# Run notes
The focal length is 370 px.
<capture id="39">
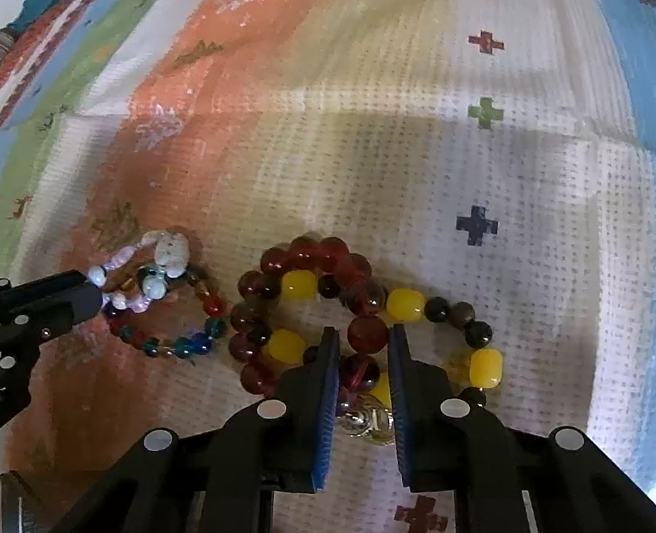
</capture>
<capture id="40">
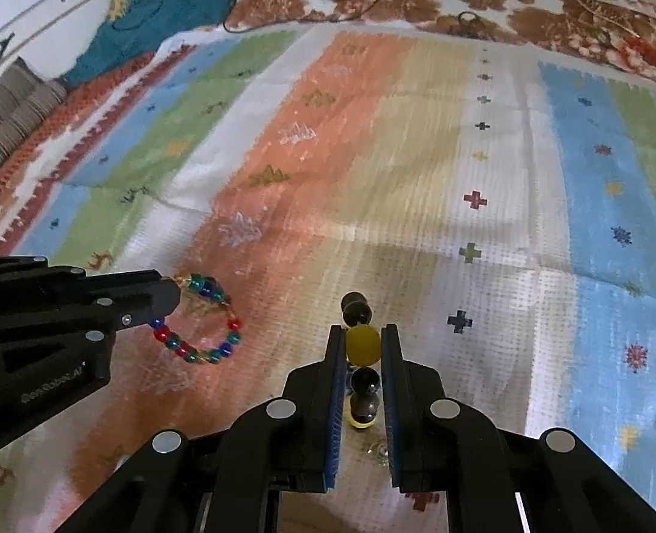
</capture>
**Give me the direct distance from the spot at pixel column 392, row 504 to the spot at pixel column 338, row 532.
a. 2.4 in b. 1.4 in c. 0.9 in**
b. 1.4 in

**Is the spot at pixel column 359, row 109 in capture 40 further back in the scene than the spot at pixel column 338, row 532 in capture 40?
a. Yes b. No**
a. Yes

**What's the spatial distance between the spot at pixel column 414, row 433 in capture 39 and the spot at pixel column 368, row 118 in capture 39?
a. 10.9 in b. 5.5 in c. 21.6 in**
b. 5.5 in

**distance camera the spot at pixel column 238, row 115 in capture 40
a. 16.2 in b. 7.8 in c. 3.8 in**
a. 16.2 in

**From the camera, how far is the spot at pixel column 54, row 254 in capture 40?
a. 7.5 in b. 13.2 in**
b. 13.2 in

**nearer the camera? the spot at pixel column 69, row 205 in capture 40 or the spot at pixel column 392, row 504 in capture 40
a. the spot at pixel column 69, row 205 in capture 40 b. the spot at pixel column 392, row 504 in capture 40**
b. the spot at pixel column 392, row 504 in capture 40

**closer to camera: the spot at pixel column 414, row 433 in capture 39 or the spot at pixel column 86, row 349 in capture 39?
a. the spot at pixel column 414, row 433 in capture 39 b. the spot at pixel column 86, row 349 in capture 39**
a. the spot at pixel column 414, row 433 in capture 39

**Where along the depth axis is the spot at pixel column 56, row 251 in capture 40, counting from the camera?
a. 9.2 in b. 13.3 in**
b. 13.3 in

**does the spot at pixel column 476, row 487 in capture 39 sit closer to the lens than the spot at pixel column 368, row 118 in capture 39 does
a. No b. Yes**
b. Yes

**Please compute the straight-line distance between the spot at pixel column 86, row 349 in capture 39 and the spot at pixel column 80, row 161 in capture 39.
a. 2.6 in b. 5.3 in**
b. 5.3 in

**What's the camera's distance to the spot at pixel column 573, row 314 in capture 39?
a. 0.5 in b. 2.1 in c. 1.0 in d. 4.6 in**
d. 4.6 in

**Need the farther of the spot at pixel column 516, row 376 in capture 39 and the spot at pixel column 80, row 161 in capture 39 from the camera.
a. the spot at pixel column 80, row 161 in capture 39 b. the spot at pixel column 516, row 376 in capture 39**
a. the spot at pixel column 80, row 161 in capture 39

